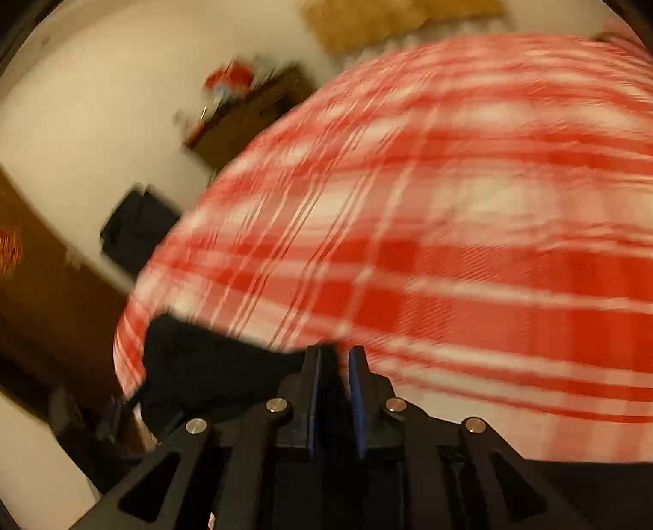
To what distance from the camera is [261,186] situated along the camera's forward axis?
415mm

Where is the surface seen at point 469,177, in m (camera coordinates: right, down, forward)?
(0.119, -0.076, 0.190)

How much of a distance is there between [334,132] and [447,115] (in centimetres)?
20.7

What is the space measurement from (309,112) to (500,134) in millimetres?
537

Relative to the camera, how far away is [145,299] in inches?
15.18

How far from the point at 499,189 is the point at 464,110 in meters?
0.18

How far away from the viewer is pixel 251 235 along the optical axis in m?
0.32

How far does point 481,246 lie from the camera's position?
0.483 feet

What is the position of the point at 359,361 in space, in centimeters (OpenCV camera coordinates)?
(1.3, 3.9, 10.2)

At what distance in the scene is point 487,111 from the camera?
240mm

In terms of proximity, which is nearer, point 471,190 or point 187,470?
point 187,470

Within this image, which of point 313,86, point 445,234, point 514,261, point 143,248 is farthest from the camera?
point 313,86

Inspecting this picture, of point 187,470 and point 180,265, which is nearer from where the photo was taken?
point 187,470

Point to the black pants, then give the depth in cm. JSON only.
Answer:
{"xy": [226, 367], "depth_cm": 19.5}

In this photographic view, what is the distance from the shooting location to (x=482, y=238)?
0.15 m

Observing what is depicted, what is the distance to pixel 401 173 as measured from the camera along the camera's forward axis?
0.781 ft

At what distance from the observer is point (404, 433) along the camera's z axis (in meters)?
0.06

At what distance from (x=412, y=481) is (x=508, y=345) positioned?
0.309 ft
